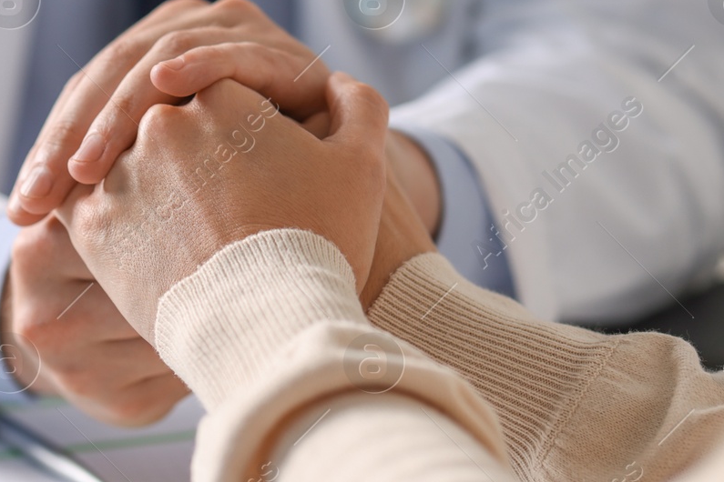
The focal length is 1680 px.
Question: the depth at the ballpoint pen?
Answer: 71.8 cm

